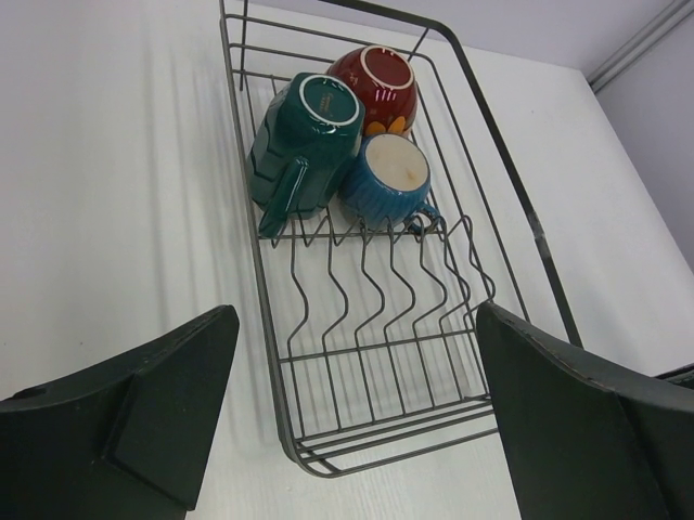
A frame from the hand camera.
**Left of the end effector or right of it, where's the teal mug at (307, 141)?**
left

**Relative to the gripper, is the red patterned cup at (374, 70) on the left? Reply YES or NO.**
NO

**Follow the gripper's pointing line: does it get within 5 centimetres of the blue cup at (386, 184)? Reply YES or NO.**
NO

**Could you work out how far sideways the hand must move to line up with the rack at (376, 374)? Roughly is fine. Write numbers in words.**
two centimetres right

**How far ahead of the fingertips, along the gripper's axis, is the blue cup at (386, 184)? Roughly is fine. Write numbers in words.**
twenty centimetres

